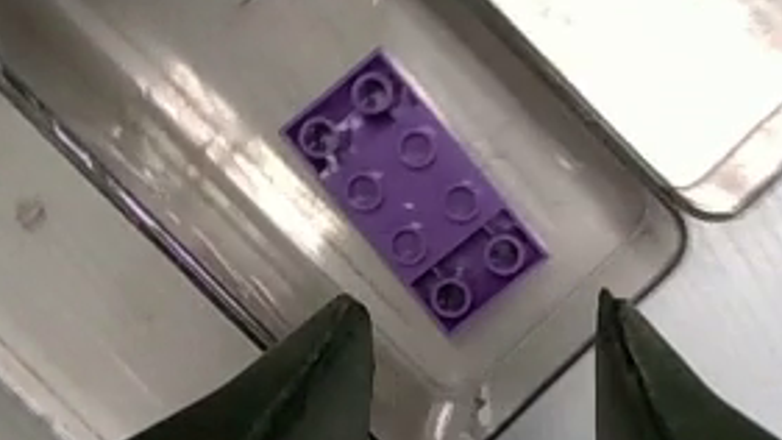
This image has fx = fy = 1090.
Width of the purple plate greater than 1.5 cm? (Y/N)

Y

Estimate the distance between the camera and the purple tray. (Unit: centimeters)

27.3

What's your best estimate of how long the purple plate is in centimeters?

6.2

